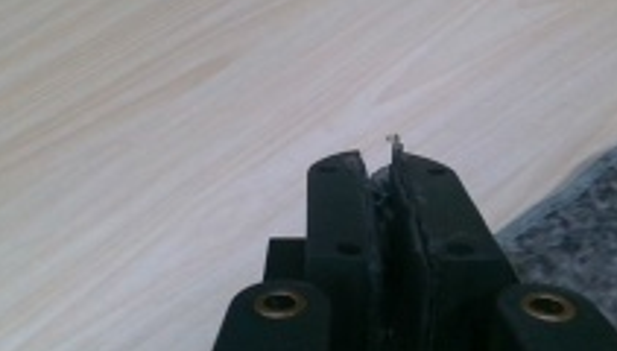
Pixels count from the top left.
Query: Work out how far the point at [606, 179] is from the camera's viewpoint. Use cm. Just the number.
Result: 22.1
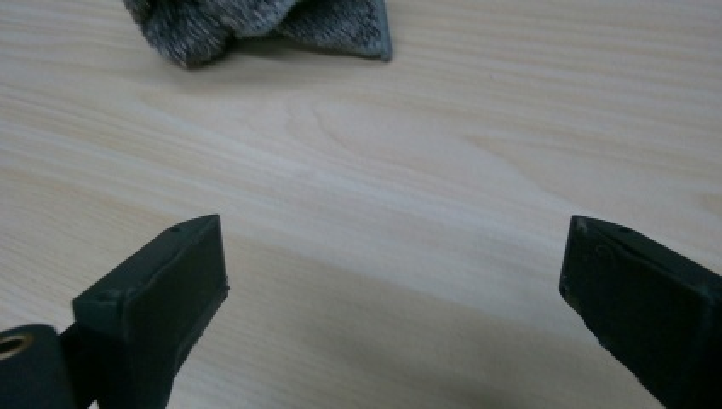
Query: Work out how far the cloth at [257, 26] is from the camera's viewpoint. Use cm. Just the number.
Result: 17.0
